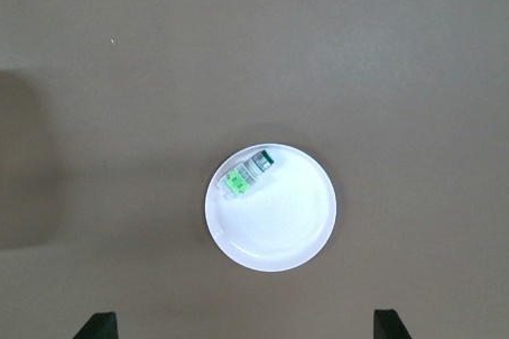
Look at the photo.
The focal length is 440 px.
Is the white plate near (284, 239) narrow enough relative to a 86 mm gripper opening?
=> no
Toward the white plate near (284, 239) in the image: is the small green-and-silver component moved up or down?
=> down
